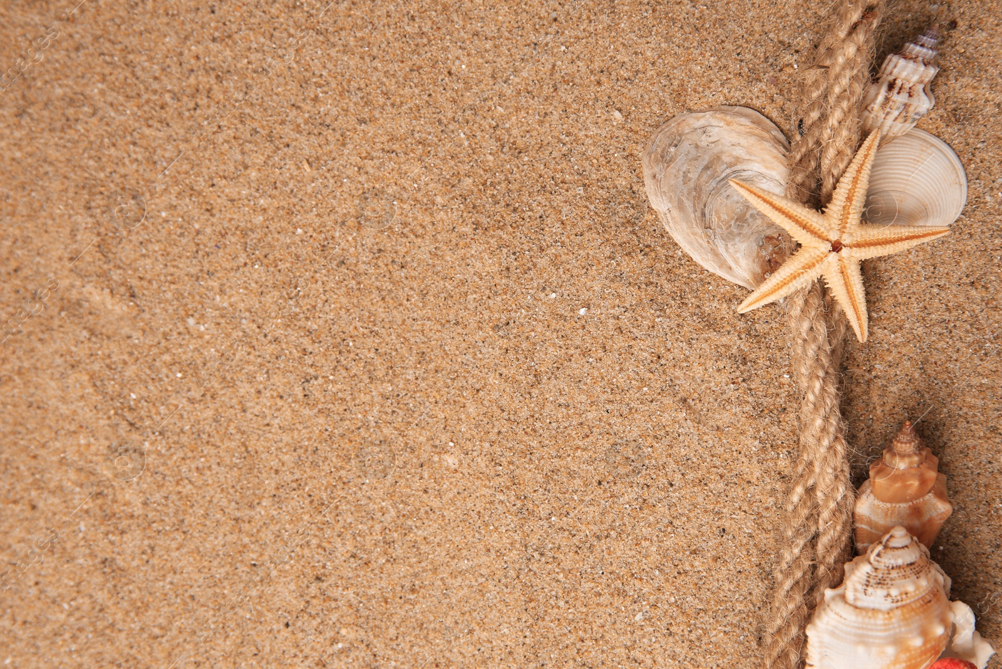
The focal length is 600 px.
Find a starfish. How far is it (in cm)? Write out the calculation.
Location: (833, 240)
Endpoints: (739, 306), (949, 227)
Span in the image = sqrt((949 - 739)^2 + (306 - 227)^2) = 224 px
Actual span: about 8.2 cm
Distance from the camera = focal length * actual span / span in the image = 600 * 8.2 / 224 = 22.0 cm
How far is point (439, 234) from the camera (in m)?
0.27
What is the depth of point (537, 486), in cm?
27.2
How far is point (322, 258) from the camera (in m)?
0.28
